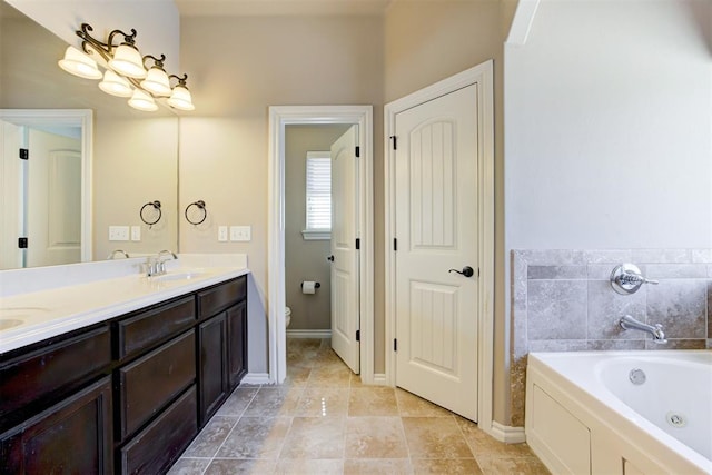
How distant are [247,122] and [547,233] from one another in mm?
2097

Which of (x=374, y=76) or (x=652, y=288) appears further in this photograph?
(x=374, y=76)

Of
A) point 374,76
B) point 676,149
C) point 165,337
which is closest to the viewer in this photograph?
point 165,337

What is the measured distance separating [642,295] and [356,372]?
6.01 feet

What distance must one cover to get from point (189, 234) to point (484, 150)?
206 centimetres

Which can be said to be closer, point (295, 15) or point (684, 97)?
point (684, 97)

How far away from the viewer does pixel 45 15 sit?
1.31 m

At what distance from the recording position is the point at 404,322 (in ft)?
6.51

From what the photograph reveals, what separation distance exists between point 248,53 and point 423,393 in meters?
2.71

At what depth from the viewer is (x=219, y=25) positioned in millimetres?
2123

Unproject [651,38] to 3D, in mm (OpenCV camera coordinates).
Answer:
(1604, -1081, 1559)

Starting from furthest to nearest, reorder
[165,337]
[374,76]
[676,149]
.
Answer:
1. [374,76]
2. [676,149]
3. [165,337]

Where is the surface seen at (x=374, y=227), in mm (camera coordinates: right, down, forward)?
(133, -73, 2086)

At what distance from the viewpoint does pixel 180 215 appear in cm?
211

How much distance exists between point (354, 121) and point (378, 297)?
131 centimetres

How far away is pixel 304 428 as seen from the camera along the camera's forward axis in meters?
1.62

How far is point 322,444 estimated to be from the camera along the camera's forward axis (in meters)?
1.49

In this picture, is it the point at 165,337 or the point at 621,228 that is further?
the point at 621,228

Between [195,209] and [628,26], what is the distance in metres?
2.88

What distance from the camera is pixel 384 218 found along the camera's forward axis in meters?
2.06

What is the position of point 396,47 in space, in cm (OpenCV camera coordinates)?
(29, -134, 202)

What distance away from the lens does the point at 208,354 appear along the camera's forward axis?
5.13 feet

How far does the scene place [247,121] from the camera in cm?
213
